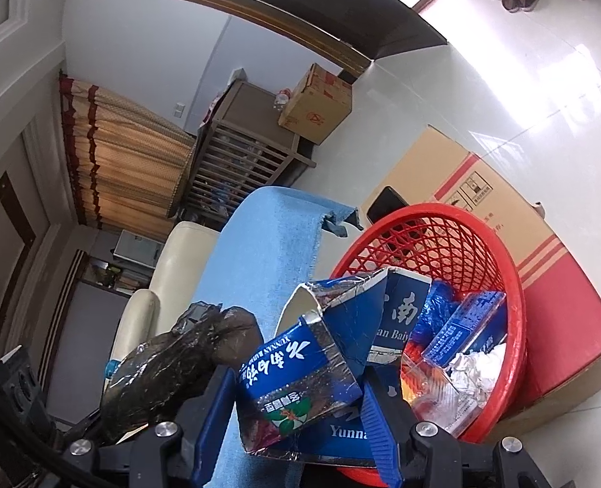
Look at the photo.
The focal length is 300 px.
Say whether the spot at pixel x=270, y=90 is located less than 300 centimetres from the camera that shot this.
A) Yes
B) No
A) Yes
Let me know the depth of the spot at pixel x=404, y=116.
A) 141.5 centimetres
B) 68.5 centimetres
A) 141.5 centimetres
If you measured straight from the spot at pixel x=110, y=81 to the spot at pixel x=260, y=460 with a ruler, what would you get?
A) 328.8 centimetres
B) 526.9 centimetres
A) 328.8 centimetres
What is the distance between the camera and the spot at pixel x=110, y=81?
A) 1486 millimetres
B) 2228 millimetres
B) 2228 millimetres
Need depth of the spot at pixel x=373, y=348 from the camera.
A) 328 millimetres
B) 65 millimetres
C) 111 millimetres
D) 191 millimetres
C) 111 millimetres
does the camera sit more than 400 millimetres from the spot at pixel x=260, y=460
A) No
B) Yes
A) No
